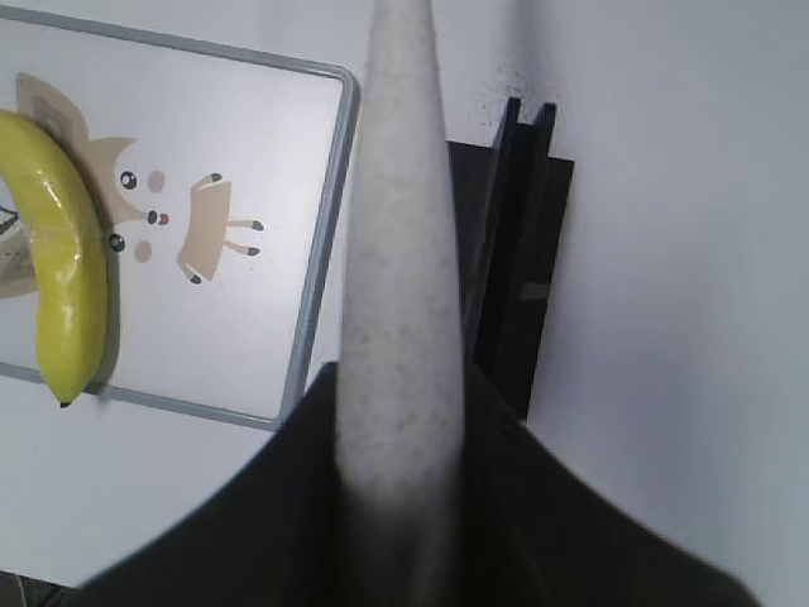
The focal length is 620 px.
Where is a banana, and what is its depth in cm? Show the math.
Position in the image: (54, 202)
Opposite edges: (34, 124), (87, 382)
Apparent size = sqrt((87 - 34)^2 + (382 - 124)^2) = 263 px
Physical size ≈ 15.1 cm
Depth = focal length * physical size / apparent size = 620 * 15.1 / 263 = 35.6 cm
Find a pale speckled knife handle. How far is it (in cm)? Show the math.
Position in the image: (400, 392)
Opposite edges: (345, 302), (458, 302)
Apparent size = 458 - 345 = 113 px
Physical size ≈ 1.7 cm
Depth = focal length * physical size / apparent size = 620 * 1.7 / 113 = 9.3 cm
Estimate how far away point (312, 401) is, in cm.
9.9
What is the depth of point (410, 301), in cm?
8.9
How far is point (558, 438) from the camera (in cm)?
37.2
